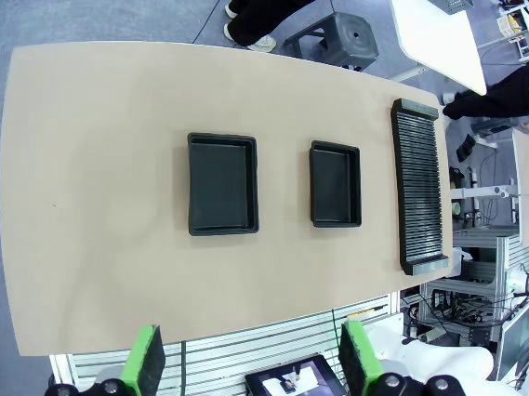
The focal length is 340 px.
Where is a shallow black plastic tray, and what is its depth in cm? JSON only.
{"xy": [223, 160], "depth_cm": 65.3}
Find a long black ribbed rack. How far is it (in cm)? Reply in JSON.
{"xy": [413, 118], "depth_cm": 85.2}
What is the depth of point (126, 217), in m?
0.58
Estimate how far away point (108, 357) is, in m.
0.69
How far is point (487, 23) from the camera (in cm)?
286.0
